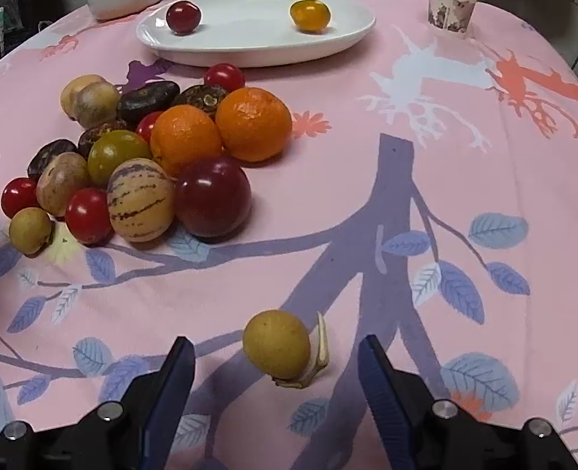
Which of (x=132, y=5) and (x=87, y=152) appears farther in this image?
(x=132, y=5)

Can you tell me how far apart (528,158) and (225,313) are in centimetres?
23.7

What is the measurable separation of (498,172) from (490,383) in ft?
0.474

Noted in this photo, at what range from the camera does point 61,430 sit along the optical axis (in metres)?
0.066

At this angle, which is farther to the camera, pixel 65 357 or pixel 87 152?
pixel 87 152

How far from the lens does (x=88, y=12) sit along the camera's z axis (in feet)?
1.571

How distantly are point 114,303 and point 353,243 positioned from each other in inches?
4.90

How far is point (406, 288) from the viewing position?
0.519 feet

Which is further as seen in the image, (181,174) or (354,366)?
(181,174)

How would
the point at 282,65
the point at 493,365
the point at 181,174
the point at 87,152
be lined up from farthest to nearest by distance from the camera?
the point at 282,65, the point at 87,152, the point at 181,174, the point at 493,365

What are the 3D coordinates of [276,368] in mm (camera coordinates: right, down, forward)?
(-4, 50, 123)

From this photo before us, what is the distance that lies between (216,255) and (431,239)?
114 millimetres

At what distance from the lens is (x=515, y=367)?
0.129 metres

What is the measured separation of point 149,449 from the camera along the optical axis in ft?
0.211

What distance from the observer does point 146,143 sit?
0.187 meters

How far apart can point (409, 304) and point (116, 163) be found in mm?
171

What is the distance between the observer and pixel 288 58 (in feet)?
0.841

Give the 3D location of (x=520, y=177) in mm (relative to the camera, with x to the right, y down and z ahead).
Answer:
(162, -42, 199)

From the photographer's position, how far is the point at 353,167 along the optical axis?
0.206 m

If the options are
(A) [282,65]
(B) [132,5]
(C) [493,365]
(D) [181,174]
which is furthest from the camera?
(B) [132,5]

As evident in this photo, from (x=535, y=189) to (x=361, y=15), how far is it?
0.265 m

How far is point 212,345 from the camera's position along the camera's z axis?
14.3 centimetres

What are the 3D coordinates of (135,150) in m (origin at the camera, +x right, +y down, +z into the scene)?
(-0.087, -0.050, 0.179)
